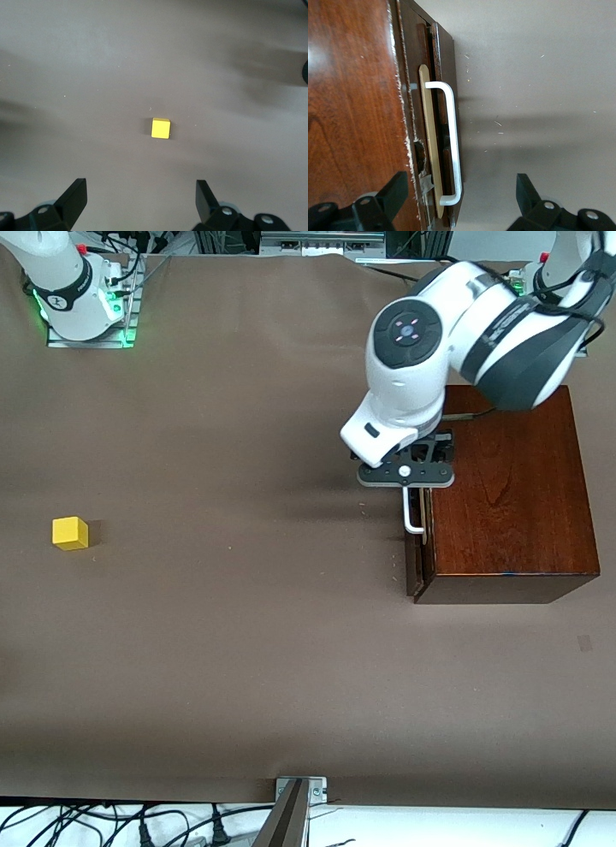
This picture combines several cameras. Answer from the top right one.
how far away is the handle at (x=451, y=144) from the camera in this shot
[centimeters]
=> ~23.5 centimeters
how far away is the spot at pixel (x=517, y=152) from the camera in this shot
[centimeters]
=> ~38.3 centimeters
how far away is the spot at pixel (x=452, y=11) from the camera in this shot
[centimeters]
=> ~34.3 centimeters
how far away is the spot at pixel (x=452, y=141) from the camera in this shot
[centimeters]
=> ~23.3 centimeters
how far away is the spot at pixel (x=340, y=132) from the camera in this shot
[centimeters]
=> ~19.1 centimeters
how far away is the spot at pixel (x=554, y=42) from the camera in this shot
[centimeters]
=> ~32.9 centimeters
